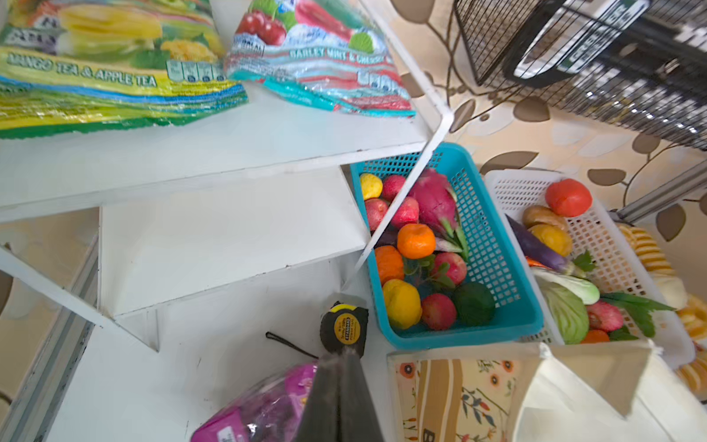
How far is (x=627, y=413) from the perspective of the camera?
0.727 ft

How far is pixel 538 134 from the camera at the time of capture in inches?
23.96

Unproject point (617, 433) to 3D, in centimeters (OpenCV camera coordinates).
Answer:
(23.7, 17.8, 29.2)

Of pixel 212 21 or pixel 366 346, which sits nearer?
pixel 212 21

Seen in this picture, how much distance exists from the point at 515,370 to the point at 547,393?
3.9 centimetres

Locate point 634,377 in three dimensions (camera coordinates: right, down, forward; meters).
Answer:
(0.208, 0.107, 0.238)

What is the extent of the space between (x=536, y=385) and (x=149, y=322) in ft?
1.527

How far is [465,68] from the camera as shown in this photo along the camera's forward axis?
0.485 m

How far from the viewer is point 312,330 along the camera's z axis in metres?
0.471

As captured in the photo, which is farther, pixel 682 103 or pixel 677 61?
pixel 682 103

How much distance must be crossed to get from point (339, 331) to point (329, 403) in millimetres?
388

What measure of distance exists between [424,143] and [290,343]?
345mm

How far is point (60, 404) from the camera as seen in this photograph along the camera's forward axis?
1.156ft

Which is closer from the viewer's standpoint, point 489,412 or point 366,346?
point 489,412

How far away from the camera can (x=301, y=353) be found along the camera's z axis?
0.450 m

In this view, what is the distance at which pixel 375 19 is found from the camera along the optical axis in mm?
266

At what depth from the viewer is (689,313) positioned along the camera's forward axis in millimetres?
634

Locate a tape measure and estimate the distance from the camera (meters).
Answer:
[345,326], 0.452 meters
